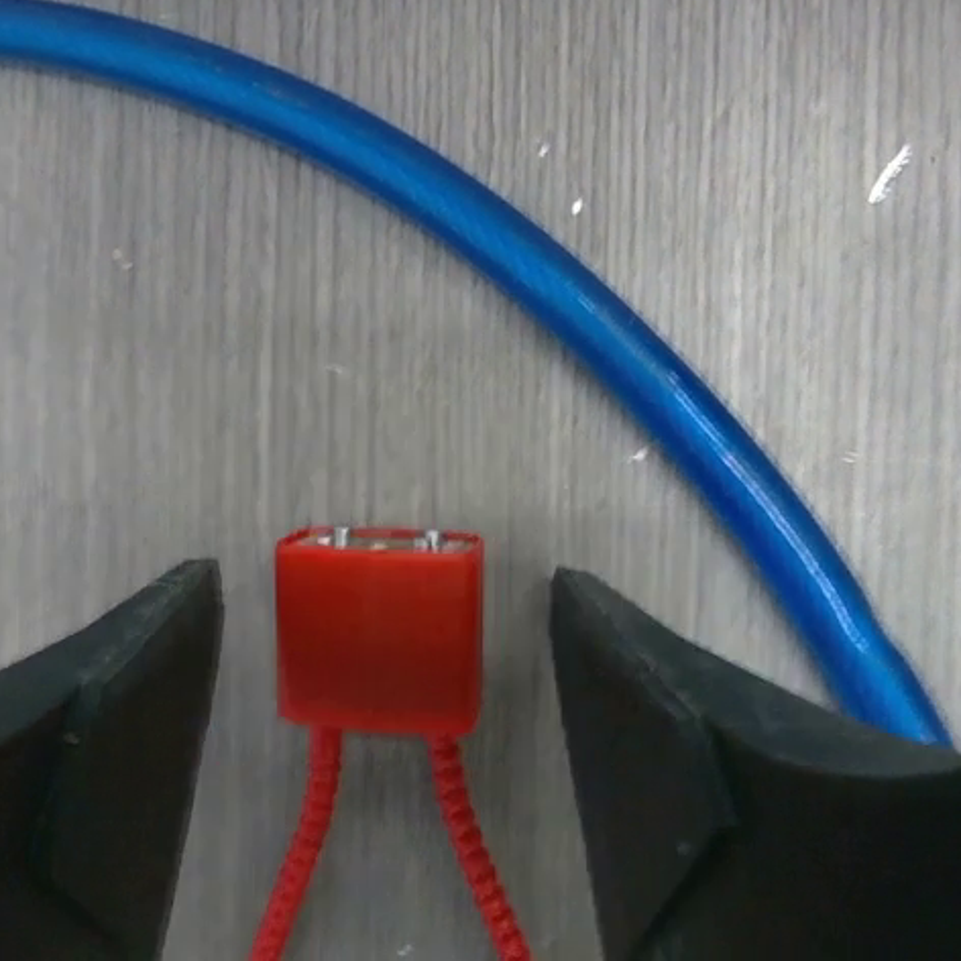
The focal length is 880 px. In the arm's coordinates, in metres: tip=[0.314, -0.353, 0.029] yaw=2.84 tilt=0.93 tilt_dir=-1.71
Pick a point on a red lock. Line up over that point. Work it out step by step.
Red lock: at (377, 585)
Where the gripper would land: (380, 582)
Gap right in the image ≈ 0.002 m
Gap up in the image ≈ 0.001 m
Image right, in the arm's axes = (cos(yaw), sin(yaw)) = (cos(2.84), sin(2.84)) = (-0.955, 0.297)
Image up, in the arm's axes = (-sin(yaw), cos(yaw)) = (-0.297, -0.955)
Move = gap right × image right + gap up × image up = 0.002 × (-0.955, 0.297) + 0.001 × (-0.297, -0.955) = (-0.002, 0.000) m
New position = tip + move = (0.314, -0.353) + (-0.002, 0.000) = (0.312, -0.353) m
Length of the move = √((-0.002)² + 0.000²) = 0.002 m
Lined up before the move (within 0.02 m)? 0.002 < 0.02, so yes
